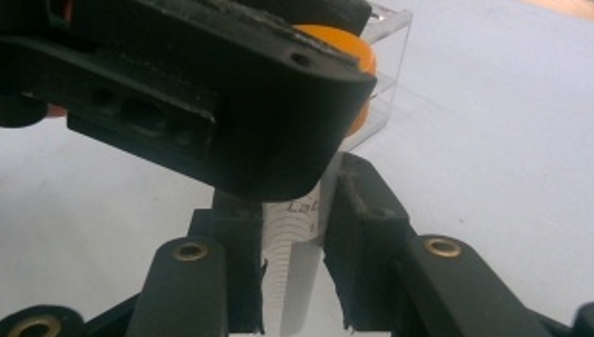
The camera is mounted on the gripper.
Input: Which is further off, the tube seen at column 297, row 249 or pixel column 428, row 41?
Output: Pixel column 428, row 41, it's more distant.
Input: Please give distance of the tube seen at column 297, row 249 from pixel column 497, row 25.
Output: About 36.4 centimeters.
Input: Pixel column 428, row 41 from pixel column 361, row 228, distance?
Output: ~32.0 centimeters
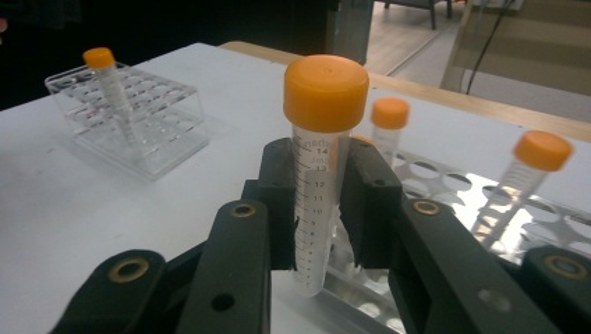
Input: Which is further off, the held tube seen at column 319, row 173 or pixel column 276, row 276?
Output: Pixel column 276, row 276, it's more distant.
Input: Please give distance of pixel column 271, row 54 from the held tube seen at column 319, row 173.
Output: About 61.3 centimeters.
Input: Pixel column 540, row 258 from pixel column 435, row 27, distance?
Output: ~372.7 centimeters
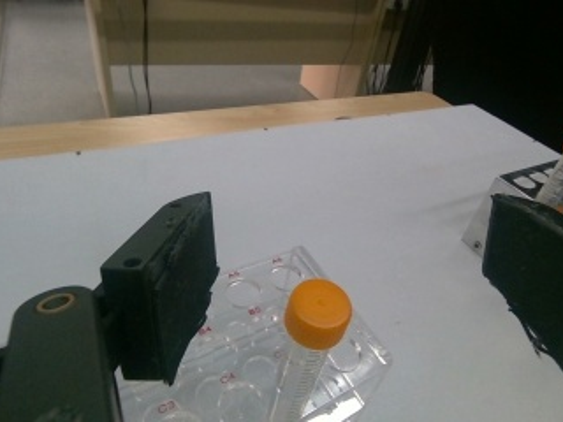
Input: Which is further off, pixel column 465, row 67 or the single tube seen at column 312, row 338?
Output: Pixel column 465, row 67, it's more distant.
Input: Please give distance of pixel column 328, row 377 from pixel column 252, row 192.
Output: About 22.8 centimeters.
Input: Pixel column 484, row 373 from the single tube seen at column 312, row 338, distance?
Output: ~19.0 centimeters
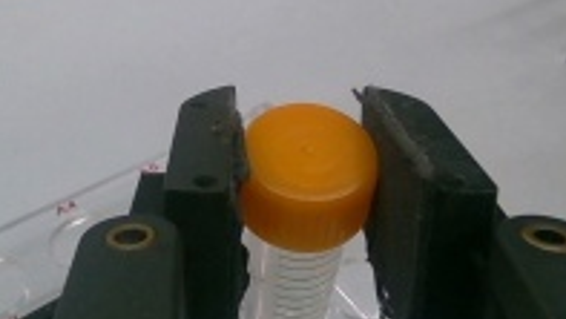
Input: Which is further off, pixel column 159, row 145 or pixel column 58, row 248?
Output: Pixel column 159, row 145, it's more distant.
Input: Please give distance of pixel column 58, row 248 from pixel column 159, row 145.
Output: About 6.8 centimeters.
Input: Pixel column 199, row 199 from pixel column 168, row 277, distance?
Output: ~1.2 centimeters
